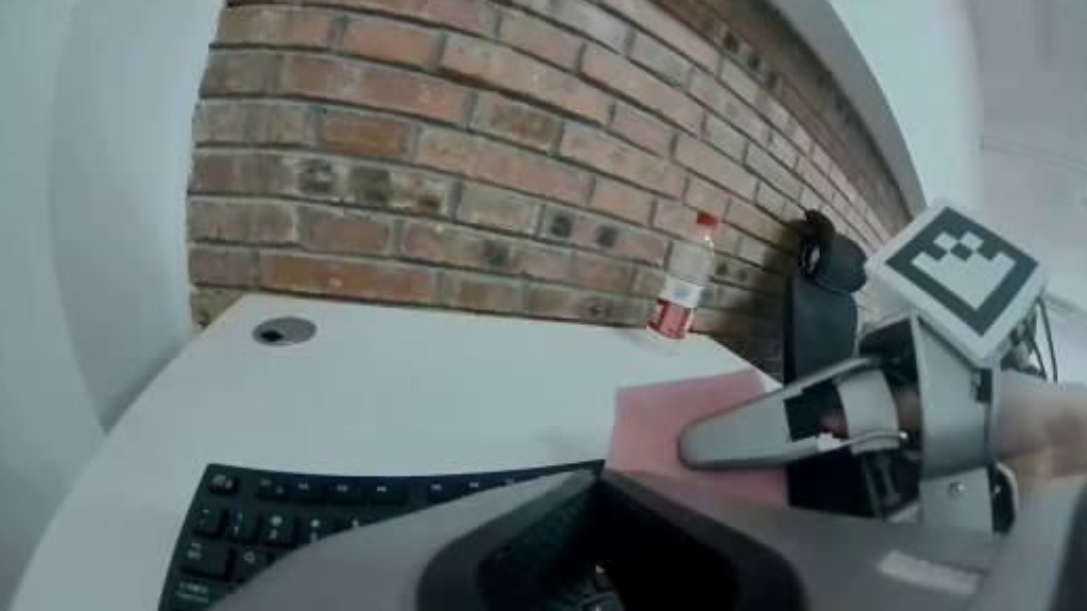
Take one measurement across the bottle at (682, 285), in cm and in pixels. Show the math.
Physical size ≈ 21.2 cm
Opposite edges: (663, 348), (706, 213)
Size in pixels = √((706 - 663)² + (348 - 213)²) = 142 px
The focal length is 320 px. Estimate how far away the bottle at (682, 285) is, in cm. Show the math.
Depth = focal length · physical size / size in pixels = 320 · 21.2 / 142 = 47.8 cm
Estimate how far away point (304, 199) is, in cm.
29.1
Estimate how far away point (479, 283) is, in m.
0.433
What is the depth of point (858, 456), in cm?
10.7
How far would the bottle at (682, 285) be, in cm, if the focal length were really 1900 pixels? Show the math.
Depth = focal length · physical size / size in pixels = 1900 · 21.2 / 142 = 283.7 cm
